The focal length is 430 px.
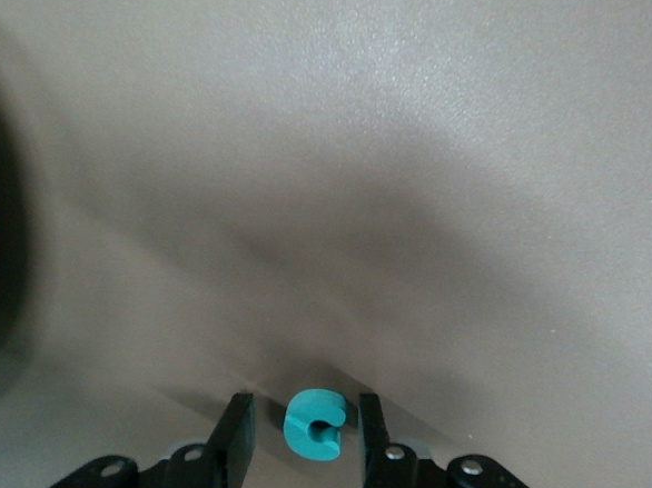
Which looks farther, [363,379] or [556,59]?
[363,379]

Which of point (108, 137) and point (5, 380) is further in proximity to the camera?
point (5, 380)

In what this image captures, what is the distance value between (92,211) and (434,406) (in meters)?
0.137

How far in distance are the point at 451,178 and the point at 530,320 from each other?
2.21 inches

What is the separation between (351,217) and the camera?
0.140 m

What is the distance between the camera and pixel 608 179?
132 mm

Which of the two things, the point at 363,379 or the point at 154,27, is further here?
the point at 363,379

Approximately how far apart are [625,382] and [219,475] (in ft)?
0.455

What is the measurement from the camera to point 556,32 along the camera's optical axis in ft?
0.404

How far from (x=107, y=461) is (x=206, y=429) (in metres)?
0.059

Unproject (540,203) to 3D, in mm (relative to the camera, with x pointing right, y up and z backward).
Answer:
(68, 13, -135)

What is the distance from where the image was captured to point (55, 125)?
0.458 feet

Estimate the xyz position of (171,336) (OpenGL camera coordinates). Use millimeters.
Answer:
(-56, -33, -155)

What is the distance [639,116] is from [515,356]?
0.084 meters

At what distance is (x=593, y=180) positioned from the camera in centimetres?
13.2

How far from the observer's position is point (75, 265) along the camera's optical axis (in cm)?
15.0

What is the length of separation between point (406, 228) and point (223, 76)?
0.244ft

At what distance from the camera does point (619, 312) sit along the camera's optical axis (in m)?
0.141

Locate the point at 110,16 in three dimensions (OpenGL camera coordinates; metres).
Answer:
(-0.065, 0.069, -0.131)

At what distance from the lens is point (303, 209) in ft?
0.463

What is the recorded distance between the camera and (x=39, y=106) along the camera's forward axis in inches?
5.46
